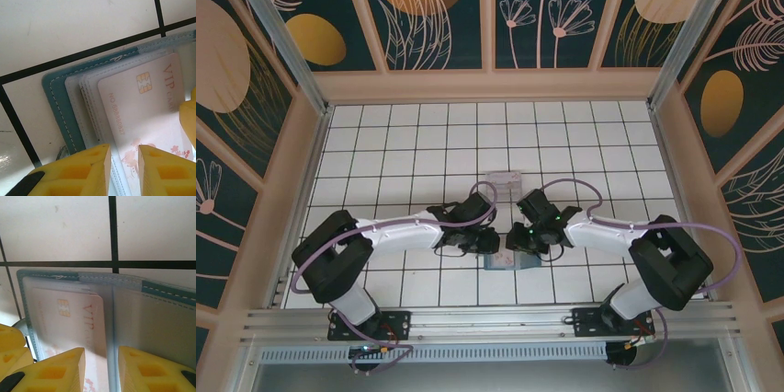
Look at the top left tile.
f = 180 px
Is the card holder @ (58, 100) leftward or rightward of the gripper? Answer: left
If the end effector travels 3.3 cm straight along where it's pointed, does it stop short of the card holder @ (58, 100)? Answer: No
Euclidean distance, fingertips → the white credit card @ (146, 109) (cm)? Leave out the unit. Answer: 3
